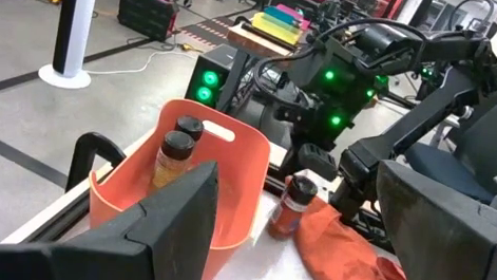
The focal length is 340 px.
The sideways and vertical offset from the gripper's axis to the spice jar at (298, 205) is 1 in to the right and 10 in down.
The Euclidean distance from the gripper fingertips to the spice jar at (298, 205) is 18 in.
